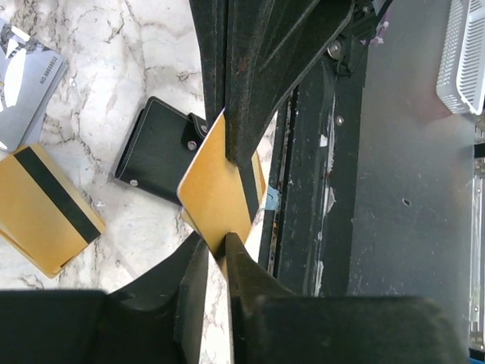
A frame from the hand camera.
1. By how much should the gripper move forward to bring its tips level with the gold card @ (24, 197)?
7.1 centimeters
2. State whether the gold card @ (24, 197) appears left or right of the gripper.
left
